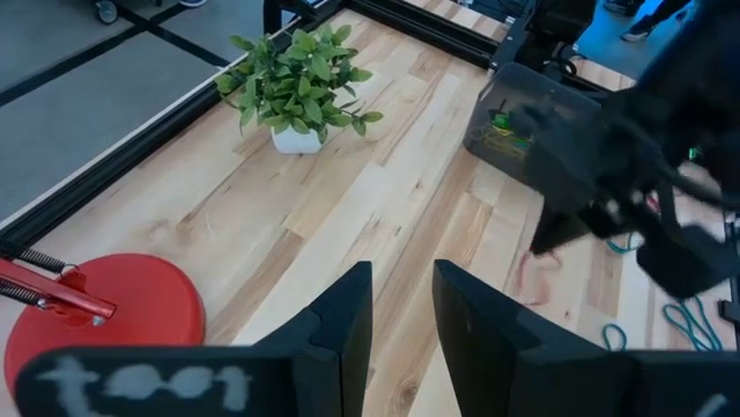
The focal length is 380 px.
Question: Along the direction of approach, how far does the plant at (286, 81) lie ahead of the tips? Give it in centimeters.
Answer: 31.1 centimetres

Question: Need the vertical delta between the gripper's pointing axis and the plant at (286, 81) in end-effector coordinates. Give it in centimeters.
Answer: Up: 5.0 centimetres

Question: Check whether the plant at (286, 81) lies right of the TCP. Return a boolean.
Answer: False

